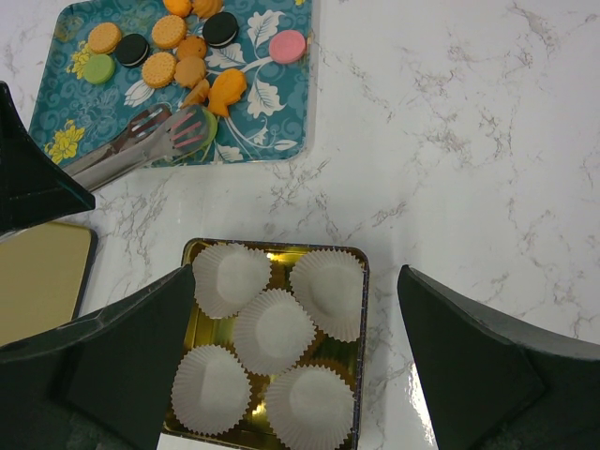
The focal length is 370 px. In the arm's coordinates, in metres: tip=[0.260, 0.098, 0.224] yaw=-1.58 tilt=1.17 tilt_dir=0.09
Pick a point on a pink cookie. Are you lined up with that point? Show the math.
Pink cookie: at (288, 44)
Where the gripper would land if it went straight down: (347, 309)
Gap right in the image: about -0.055 m
Gap up in the image: about 0.304 m
Image right, in the arm's axes = (cos(yaw), sin(yaw)) = (cos(-1.58), sin(-1.58)) = (-0.009, -1.000)
Image up, in the arm's axes = (-sin(yaw), cos(yaw)) = (1.000, -0.009)
Move = gap right * image right + gap up * image up = -0.055 * (-0.009, -1.000) + 0.304 * (1.000, -0.009) = (0.304, 0.052) m
Target = tip + move = (0.260, 0.098) + (0.304, 0.052) = (0.564, 0.150) m
Length of the move = sqrt(0.304^2 + 0.052^2) = 0.308 m
Lined up (within 0.02 m)? 0.308 >= 0.02, so no
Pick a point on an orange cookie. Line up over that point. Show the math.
Orange cookie: at (159, 66)
Where the gripper would land if it went straight down: (347, 309)
Gap right in the image: about -0.219 m
Gap up in the image: about 0.302 m
Image right, in the arm's axes = (cos(yaw), sin(yaw)) = (cos(-1.58), sin(-1.58)) = (-0.009, -1.000)
Image up, in the arm's axes = (-sin(yaw), cos(yaw)) = (1.000, -0.009)
Move = gap right * image right + gap up * image up = -0.219 * (-0.009, -1.000) + 0.302 * (1.000, -0.009) = (0.304, 0.216) m
Target = tip + move = (0.260, 0.098) + (0.304, 0.216) = (0.564, 0.314) m
Length of the move = sqrt(0.304^2 + 0.216^2) = 0.373 m
Lined up to begin with (within 0.02 m)? 0.373 >= 0.02, so no
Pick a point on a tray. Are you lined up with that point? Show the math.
Tray: at (253, 433)
Where the gripper would land if it went straight down: (347, 309)
Gap right in the image: about -0.082 m
Gap up in the image: about -0.102 m
Image right, in the arm's axes = (cos(yaw), sin(yaw)) = (cos(-1.58), sin(-1.58)) = (-0.009, -1.000)
Image up, in the arm's axes = (-sin(yaw), cos(yaw)) = (1.000, -0.009)
Move = gap right * image right + gap up * image up = -0.082 * (-0.009, -1.000) + (-0.102) * (1.000, -0.009) = (-0.101, 0.083) m
Target = tip + move = (0.260, 0.098) + (-0.101, 0.083) = (0.159, 0.181) m
Length of the move = sqrt((-0.101)^2 + 0.083^2) = 0.131 m
Lined up (within 0.02 m)? 0.131 >= 0.02, so no
